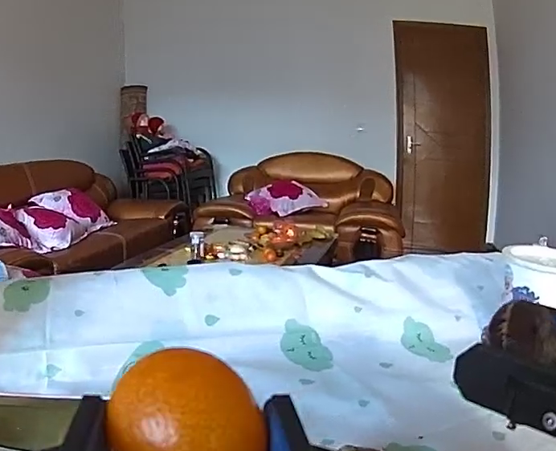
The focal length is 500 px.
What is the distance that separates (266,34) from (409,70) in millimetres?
1338

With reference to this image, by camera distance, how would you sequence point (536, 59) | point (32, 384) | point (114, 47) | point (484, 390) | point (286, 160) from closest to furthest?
point (484, 390) < point (32, 384) < point (536, 59) < point (286, 160) < point (114, 47)

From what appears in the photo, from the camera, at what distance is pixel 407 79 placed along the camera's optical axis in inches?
166.18

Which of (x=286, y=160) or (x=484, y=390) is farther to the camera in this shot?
(x=286, y=160)

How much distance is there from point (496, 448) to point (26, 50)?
12.712 ft

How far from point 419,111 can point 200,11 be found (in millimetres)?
2237

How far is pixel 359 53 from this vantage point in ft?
13.92

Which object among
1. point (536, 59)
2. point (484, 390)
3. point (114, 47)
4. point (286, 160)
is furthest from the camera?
point (114, 47)

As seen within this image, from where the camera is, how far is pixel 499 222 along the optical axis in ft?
13.67

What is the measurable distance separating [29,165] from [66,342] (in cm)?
309.2

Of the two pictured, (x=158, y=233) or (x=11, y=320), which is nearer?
(x=11, y=320)

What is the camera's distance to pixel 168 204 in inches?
145.71

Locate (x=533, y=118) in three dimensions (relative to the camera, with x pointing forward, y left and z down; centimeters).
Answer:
(334.5, -197.3, -85.2)

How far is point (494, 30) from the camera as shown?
3.98 meters

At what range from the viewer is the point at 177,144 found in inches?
167.50

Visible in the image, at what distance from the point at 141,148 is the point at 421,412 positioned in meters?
4.18

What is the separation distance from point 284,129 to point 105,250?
2.31 metres

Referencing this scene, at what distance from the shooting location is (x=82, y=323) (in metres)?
0.40

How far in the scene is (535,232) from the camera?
10.898 ft

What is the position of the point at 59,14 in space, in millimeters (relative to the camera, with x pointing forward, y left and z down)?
(3578, 1741, -1849)

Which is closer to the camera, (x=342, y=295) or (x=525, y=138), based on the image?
(x=342, y=295)

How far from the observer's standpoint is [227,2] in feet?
14.35

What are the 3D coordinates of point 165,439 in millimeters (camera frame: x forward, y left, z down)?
(93, 23, 45)
